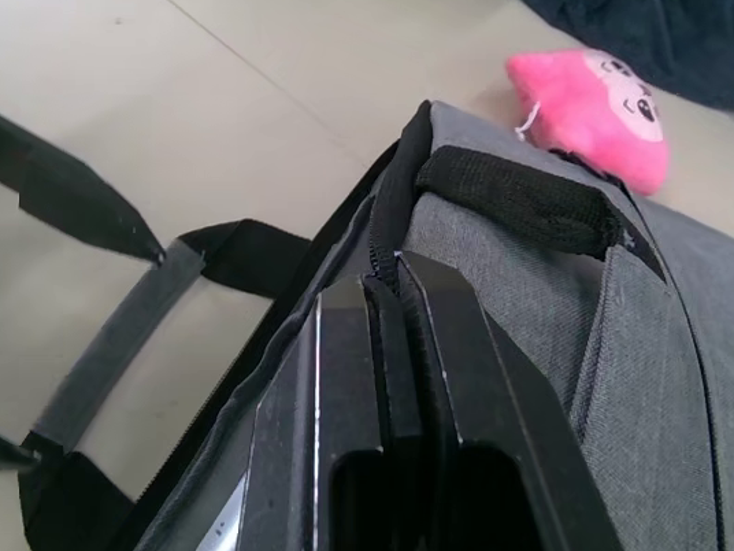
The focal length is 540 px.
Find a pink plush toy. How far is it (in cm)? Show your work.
Pixel: (586, 119)
Opposite edges: (506, 69), (666, 143)
Size in the image = sqrt((666 - 506)^2 + (143 - 69)^2) = 176 px
Actual size: about 9.5 cm
Distance from the camera = focal length * actual size / size in the image = 540 * 9.5 / 176 = 29.1 cm
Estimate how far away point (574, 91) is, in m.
0.287
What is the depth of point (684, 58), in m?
0.371
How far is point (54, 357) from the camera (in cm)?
21.9
